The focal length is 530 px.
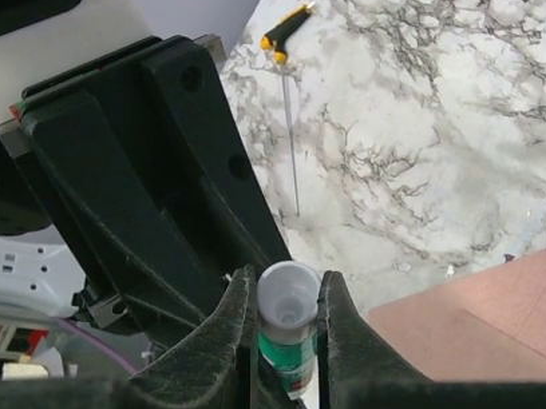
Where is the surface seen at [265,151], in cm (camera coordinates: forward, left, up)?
(61.0, 0.7, 6.1)

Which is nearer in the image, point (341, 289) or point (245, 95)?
point (341, 289)

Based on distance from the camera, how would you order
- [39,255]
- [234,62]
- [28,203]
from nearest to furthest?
1. [28,203]
2. [39,255]
3. [234,62]

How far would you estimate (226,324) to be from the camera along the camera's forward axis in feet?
0.337

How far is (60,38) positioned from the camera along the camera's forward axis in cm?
17.1

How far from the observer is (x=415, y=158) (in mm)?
436

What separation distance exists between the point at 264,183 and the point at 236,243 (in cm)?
41.7

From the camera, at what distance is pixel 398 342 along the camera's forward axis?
0.398 metres

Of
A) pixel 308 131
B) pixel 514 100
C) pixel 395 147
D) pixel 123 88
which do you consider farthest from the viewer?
pixel 308 131

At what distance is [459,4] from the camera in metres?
0.445

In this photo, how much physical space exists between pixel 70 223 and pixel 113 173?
4.1 centimetres

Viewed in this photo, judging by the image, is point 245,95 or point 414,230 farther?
point 245,95

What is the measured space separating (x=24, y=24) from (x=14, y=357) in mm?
2946

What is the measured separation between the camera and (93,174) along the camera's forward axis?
16.1cm

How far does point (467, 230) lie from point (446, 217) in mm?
23

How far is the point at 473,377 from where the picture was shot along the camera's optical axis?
34.1 cm

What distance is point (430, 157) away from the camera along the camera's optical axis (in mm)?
424

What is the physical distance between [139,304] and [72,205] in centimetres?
4.5

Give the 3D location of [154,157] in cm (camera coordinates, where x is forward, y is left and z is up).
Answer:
(18.5, 4.0, 1.6)

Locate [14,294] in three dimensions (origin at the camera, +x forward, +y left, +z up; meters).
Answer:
(0.483, 0.229, -0.080)

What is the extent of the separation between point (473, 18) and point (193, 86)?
1.120 feet

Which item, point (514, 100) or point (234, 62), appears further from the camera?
point (234, 62)

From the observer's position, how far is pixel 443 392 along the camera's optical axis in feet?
0.107
